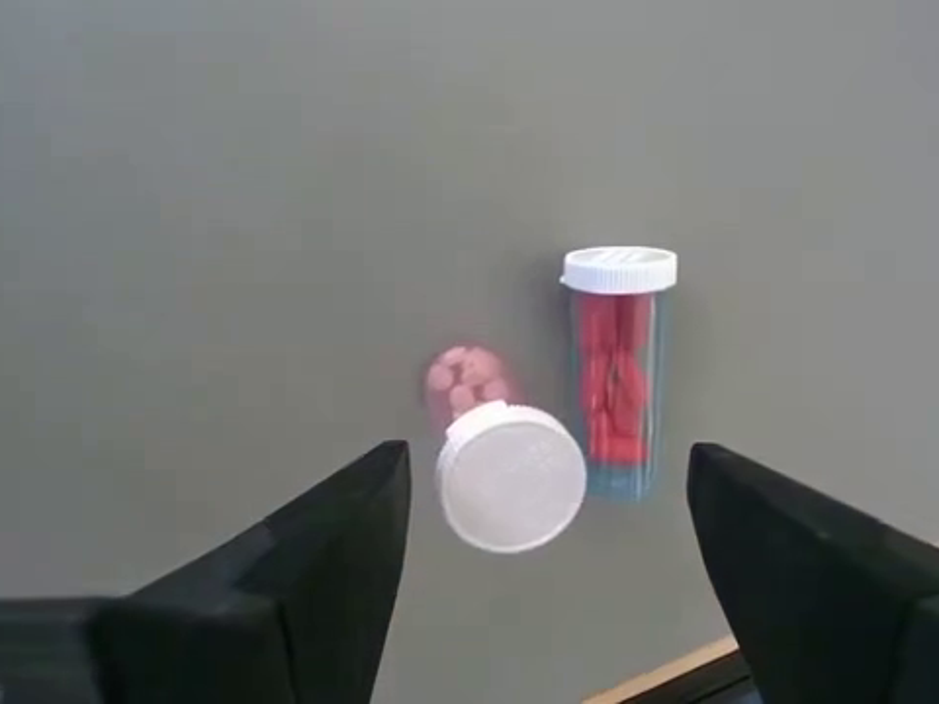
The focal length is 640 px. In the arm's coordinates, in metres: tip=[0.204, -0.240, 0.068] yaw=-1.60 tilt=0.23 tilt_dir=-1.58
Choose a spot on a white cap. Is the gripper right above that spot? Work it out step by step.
White cap: pixel (509, 460)
Spot straight below the gripper: (552, 468)
Offset right in the picture ≈ -0.008 m
Offset up in the picture ≈ 0.002 m
Picture right, in the arm's axes = (cos(yaw), sin(yaw)) = (cos(-1.60), sin(-1.60)) = (-0.029, -1.000)
Picture up, in the arm's axes = (-sin(yaw), cos(yaw)) = (1.000, -0.029)
Move = offset right · picture right + offset up · picture up = -0.008 · (-0.029, -1.000) + 0.002 · (1.000, -0.029) = (0.002, 0.008) m
New position = tip + move = (0.204, -0.240) + (0.002, 0.008) = (0.206, -0.232) m
Length of the move = √(0.002² + 0.008²) = 0.008 m
Lined up (within 0.02 m)? 0.008 < 0.02, so yes
